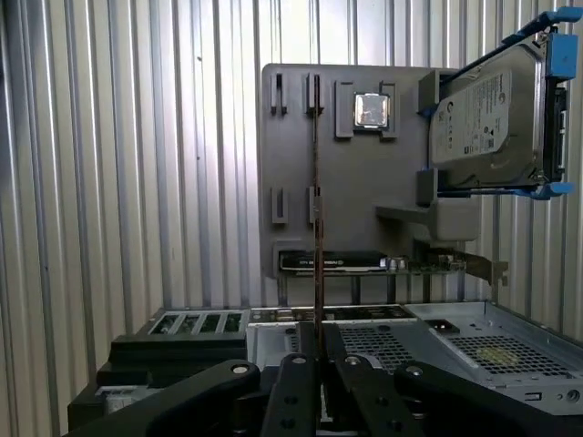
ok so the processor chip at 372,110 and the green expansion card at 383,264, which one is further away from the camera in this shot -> The processor chip.
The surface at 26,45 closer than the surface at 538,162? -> Nope.
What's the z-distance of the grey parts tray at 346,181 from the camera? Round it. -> 0.37 m.
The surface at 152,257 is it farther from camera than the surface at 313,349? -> Yep.
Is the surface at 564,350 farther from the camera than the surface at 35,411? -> Nope.
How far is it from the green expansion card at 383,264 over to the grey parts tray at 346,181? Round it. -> 0.10 m.
